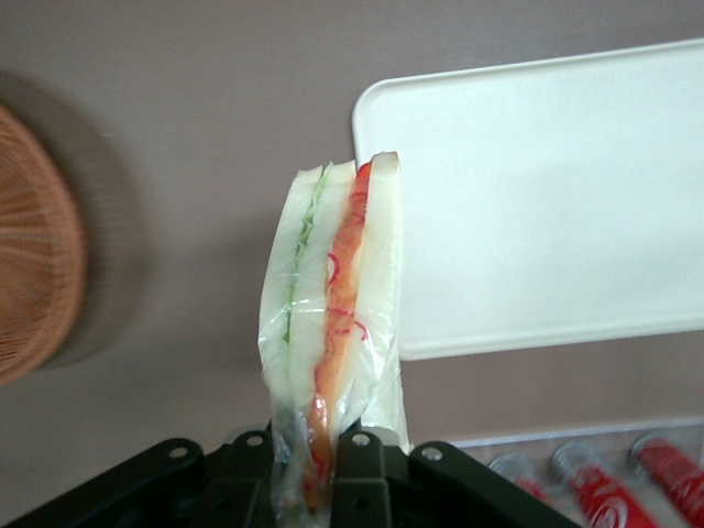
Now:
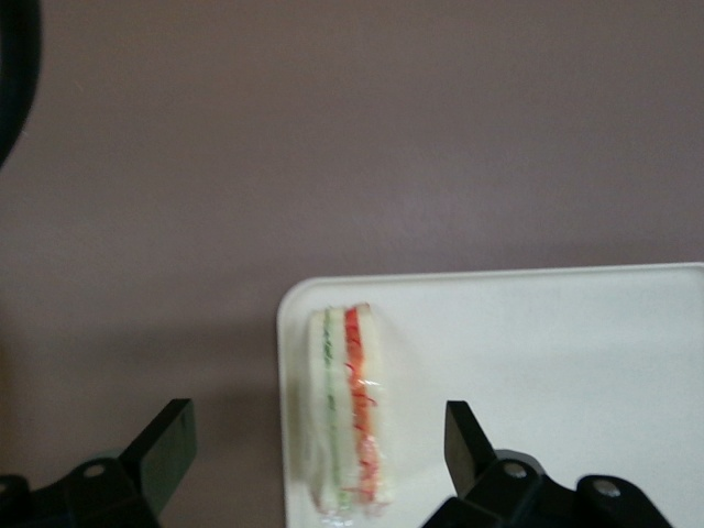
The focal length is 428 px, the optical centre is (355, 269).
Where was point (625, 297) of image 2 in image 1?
[679, 76]
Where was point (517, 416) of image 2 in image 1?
[566, 197]
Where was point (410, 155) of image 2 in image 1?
out of view
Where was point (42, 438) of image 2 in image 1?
[172, 238]
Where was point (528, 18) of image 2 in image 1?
out of view
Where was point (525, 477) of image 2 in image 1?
on the gripper
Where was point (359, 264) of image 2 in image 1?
[422, 64]
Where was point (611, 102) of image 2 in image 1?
out of view
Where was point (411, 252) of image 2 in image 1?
[471, 48]
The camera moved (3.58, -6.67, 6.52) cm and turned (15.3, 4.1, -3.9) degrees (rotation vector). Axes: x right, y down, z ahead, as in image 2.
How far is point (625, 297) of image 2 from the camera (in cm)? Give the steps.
Same point in image 1: (679, 76)
Lens distortion: small
Corrected for the turn = (679, 76) rotated by (-15.3, -4.1, 3.9) degrees = (620, 225)
Shift in y = 225 - 297 = -72 px
Pixels from centre = 225 - 269 = -44 px
Depth = (focal length · move down - pixels from centre · move ahead) / shift = (428 · (-6.67) - (-44) · 6.52) / (-72) = (-2854.76 - (-286.88)) / (-72) = -2567.88 / (-72) = 35.7 cm
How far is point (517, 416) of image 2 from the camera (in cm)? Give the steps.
Same point in image 1: (566, 197)
Lens distortion: small
Corrected for the turn = (566, 197) rotated by (-15.3, -4.1, 3.9) degrees = (529, 326)
Shift in y = 326 - 416 = -90 px
Pixels from centre = 326 - 269 = 57 px
Depth = (focal length · move down - pixels from centre · move ahead) / shift = (428 · (-6.67) - 57 · 6.52) / (-90) = (-2854.76 - 371.64) / (-90) = -3226.4 / (-90) = 35.8 cm
